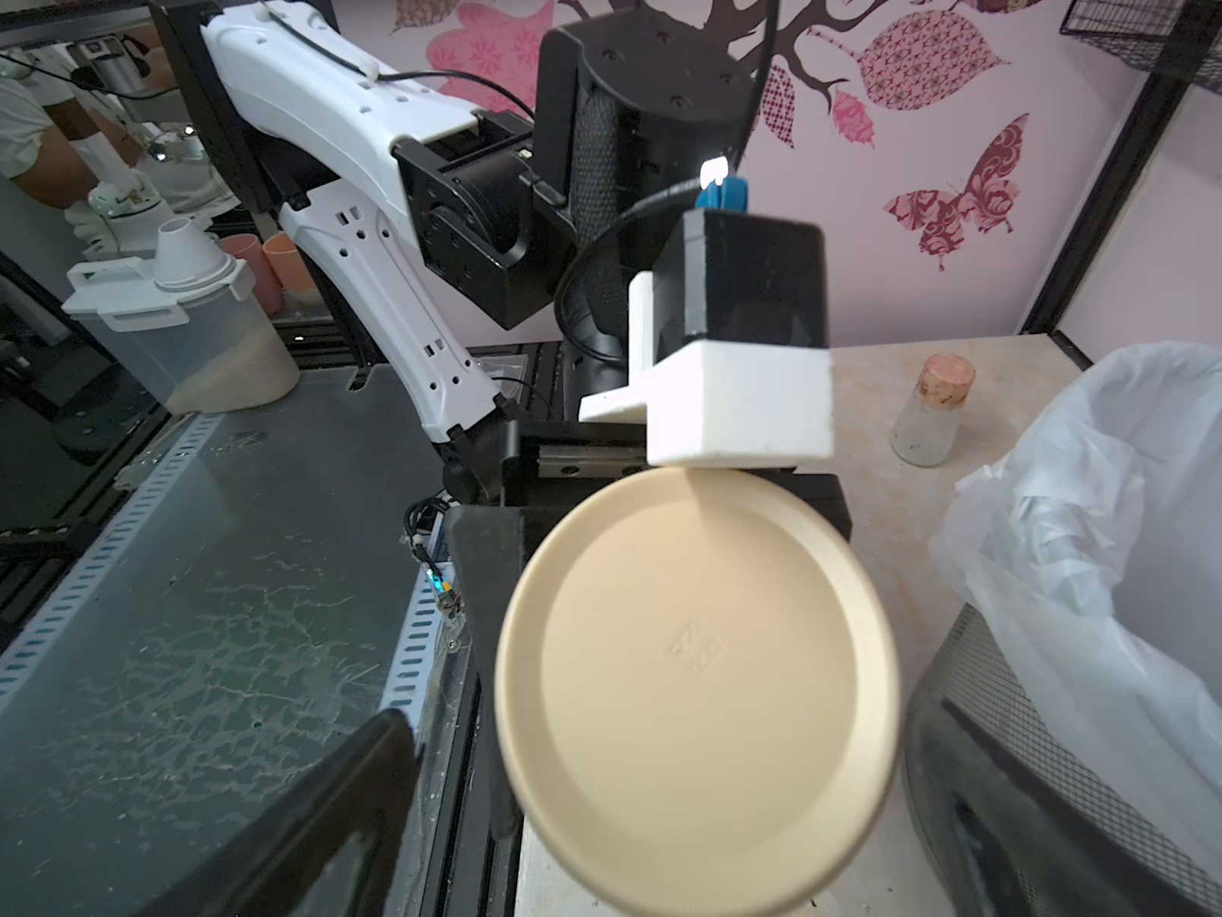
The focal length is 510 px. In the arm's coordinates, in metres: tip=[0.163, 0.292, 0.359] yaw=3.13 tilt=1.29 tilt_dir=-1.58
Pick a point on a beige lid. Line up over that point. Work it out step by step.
Beige lid: at (699, 674)
Spot straight below the gripper: (667, 734)
Offset right in the image ≈ 0.006 m
Offset up in the image ≈ 0.009 m
Image right, in the arm's axes = (cos(yaw), sin(yaw)) = (cos(3.13), sin(3.13)) = (-1.000, 0.012)
Image up, in the arm's axes = (-sin(yaw), cos(yaw)) = (-0.012, -1.000)
Move = offset right * image right + offset up * image up = 0.006 * (-1.000, 0.012) + 0.009 * (-0.012, -1.000) = (-0.006, -0.009) m
New position = tip + move = (0.163, 0.292) + (-0.006, -0.009) = (0.157, 0.283) m
Length of the move = sqrt((-0.006)^2 + (-0.009)^2) = 0.011 m
Lined up before the move (within 0.02 m)? 0.011 < 0.02, so yes
